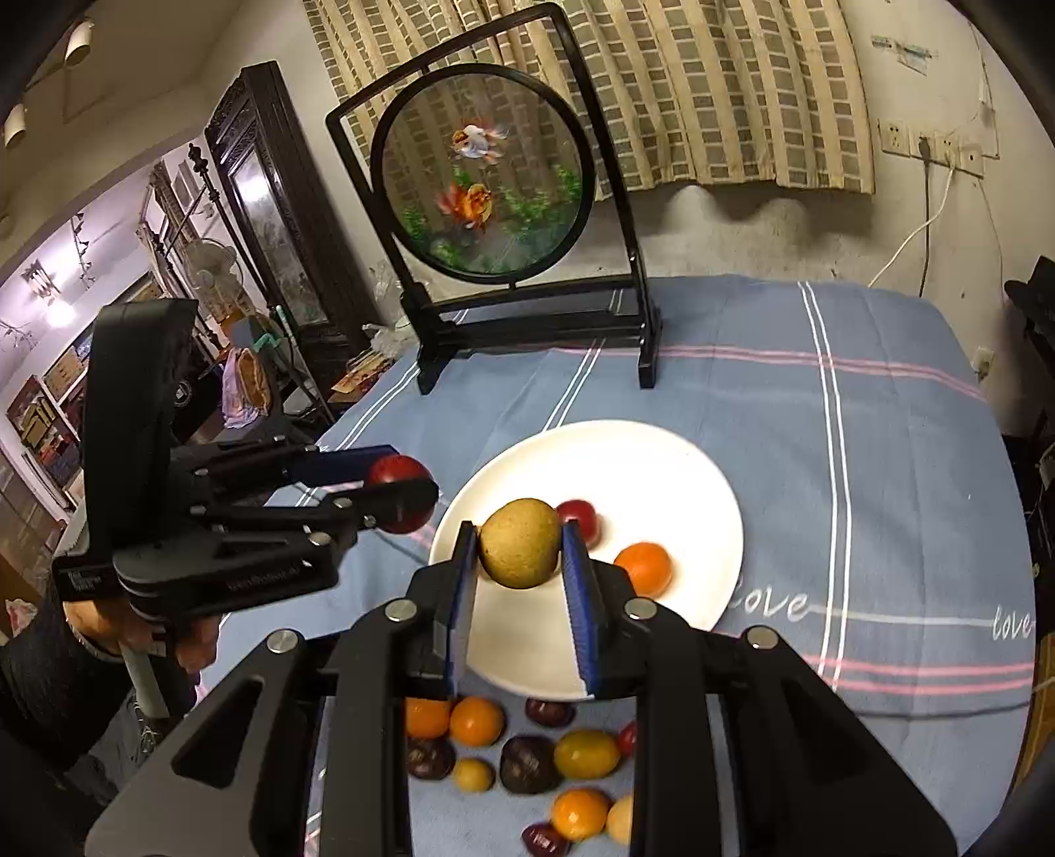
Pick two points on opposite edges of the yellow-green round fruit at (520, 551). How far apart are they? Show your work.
True size: about 2.6 cm
Endpoints: (520, 499), (520, 589)
Size in the image = 589 - 499 = 90 px
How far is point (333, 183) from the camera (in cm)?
127.2
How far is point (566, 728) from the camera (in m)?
0.224
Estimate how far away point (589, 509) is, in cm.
31.2
